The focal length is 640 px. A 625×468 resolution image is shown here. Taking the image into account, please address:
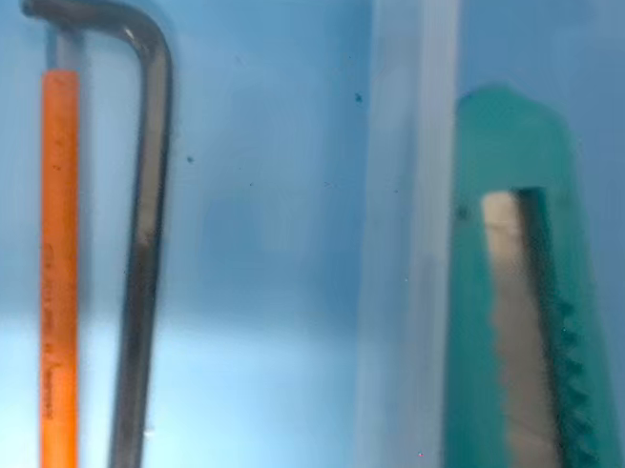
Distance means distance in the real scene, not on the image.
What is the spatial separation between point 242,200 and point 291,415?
5.8 centimetres

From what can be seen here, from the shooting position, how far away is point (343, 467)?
19.9cm

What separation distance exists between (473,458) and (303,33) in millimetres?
122

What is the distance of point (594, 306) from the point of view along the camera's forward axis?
0.408 feet

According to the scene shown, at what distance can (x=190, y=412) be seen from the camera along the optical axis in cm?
18.2

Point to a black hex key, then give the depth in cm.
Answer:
(135, 284), 17.4 cm

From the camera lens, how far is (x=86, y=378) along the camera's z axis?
17.0 cm

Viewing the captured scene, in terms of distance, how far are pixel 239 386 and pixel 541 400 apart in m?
0.086

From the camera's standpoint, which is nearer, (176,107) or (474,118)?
(474,118)

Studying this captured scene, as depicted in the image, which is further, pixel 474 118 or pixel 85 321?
pixel 85 321

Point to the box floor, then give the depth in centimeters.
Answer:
(274,234), 19.2 centimeters

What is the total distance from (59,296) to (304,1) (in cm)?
10.8

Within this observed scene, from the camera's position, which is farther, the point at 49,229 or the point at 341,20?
the point at 341,20

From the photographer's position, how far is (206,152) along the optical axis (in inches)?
7.29

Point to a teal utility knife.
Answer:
(534, 334)

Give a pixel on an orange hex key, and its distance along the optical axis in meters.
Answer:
(58, 334), 0.162 meters

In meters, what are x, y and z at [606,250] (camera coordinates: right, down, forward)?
(0.048, 0.002, 0.140)

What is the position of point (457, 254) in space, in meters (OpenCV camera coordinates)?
(0.021, 0.003, 0.117)

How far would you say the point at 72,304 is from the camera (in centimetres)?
16.4

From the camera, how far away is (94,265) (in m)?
0.172

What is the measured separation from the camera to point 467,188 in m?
0.118
